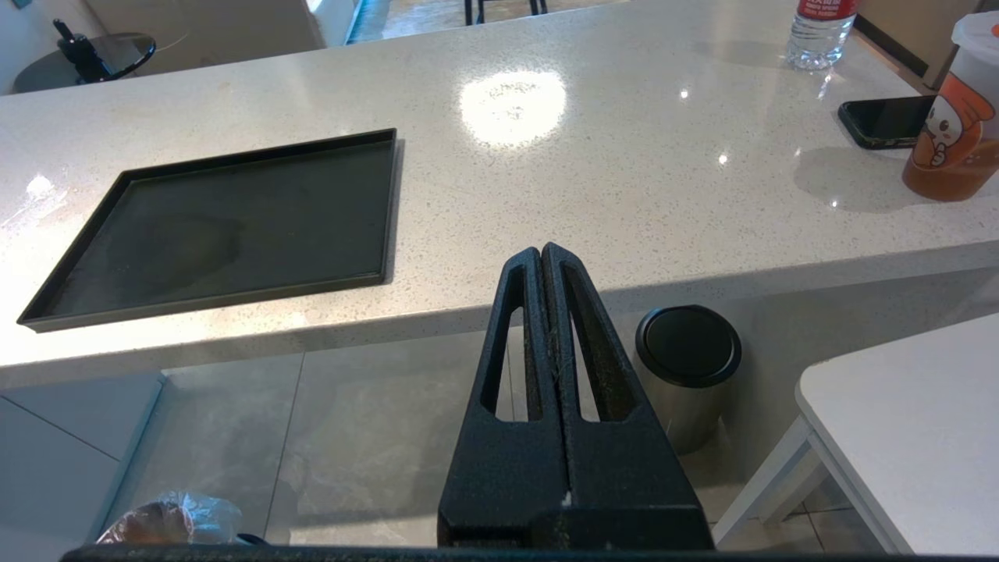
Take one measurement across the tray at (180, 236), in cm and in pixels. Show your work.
Physical size ≈ 35.6 cm
Endpoints: (64, 254), (394, 205)
Size in the image = √((394 - 64)² + (254 - 205)²) = 334 px
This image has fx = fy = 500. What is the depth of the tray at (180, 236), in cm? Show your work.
Distance from the camera = focal length × physical size / size in the image = 500 × 35.6 / 334 = 53.3 cm
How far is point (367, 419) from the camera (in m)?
1.27
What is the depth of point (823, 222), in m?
0.45
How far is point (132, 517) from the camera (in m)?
0.89
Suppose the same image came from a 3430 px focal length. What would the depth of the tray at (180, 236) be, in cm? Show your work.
Distance from the camera = focal length × physical size / size in the image = 3430 × 35.6 / 334 = 365.6 cm
